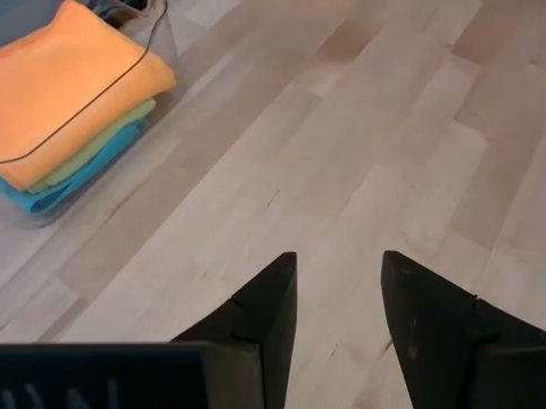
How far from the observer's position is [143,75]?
37.7 centimetres

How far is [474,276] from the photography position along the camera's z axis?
327mm

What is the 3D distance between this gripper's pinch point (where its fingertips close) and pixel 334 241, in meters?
0.247

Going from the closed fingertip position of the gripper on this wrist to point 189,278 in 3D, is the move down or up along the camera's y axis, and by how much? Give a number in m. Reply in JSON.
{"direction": "down", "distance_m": 0.048}

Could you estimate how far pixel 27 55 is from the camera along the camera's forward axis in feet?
1.337

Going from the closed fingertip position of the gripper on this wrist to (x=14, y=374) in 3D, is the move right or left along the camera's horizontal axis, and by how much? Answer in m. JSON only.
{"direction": "left", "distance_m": 0.044}

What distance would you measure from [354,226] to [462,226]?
4.24 inches

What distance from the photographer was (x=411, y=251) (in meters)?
0.342

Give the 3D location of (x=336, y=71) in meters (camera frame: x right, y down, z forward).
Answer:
(0.079, -0.166, 0.453)

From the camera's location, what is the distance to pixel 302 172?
0.388m

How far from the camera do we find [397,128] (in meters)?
0.408

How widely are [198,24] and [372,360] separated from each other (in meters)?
0.459

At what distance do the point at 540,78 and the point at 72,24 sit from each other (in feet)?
1.823

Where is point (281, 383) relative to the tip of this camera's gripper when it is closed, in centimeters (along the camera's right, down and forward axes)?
(-1.7, 1.9, -2.9)

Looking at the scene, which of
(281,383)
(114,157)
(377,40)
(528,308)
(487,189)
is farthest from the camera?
(377,40)

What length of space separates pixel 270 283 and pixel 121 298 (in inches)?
11.66

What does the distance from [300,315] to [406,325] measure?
0.817ft

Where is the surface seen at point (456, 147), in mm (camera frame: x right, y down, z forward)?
(204, -64, 393)

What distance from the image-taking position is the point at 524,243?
13.33 inches

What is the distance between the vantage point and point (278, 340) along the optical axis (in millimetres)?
73

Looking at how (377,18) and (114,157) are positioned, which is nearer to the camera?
(114,157)

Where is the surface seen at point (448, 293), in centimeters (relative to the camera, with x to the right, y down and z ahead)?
(3.7, 1.9, 7.4)

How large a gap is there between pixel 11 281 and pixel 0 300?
18 mm

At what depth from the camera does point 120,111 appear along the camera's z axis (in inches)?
14.60

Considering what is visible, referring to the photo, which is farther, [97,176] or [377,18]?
[377,18]

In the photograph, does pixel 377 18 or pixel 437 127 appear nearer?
pixel 437 127

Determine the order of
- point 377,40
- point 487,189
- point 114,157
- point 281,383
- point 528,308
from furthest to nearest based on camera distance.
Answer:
point 377,40, point 114,157, point 487,189, point 528,308, point 281,383
